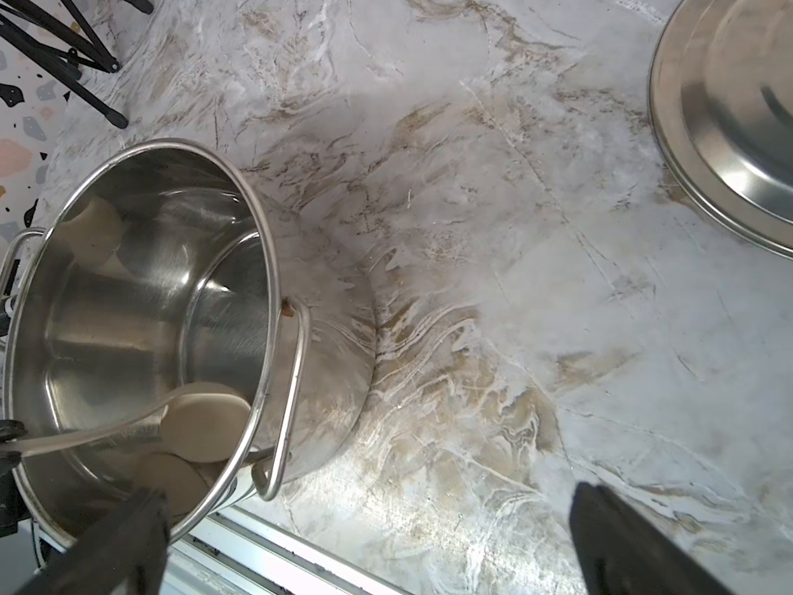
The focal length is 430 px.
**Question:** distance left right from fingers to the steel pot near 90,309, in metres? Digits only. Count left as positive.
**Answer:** 0.276

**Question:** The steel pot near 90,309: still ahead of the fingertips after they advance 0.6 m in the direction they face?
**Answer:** No

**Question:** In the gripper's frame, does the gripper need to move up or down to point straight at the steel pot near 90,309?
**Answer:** down

